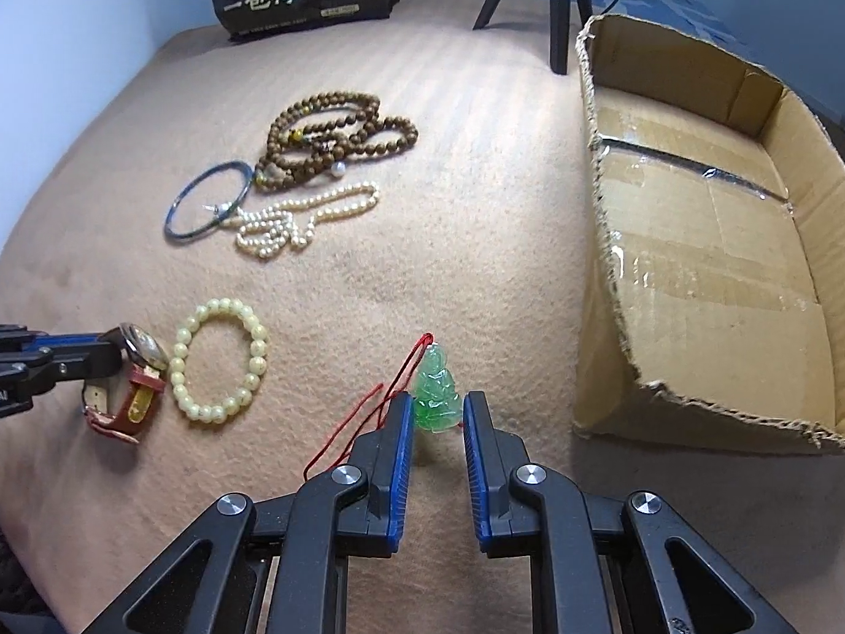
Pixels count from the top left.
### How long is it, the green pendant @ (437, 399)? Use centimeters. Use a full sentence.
The estimated length of the green pendant @ (437, 399) is 3.1 cm.

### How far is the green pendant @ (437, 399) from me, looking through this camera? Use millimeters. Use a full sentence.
The camera is separated from the green pendant @ (437, 399) by 124 mm.

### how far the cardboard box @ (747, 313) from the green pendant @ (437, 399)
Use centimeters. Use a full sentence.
The straight-line distance between the cardboard box @ (747, 313) and the green pendant @ (437, 399) is 15.0 cm.

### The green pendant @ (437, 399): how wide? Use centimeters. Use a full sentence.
To fit around the green pendant @ (437, 399), the fingers should spread 1.4 cm.

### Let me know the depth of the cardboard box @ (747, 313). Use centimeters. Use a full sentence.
The distance between the lens and the cardboard box @ (747, 313) is 13.5 cm.

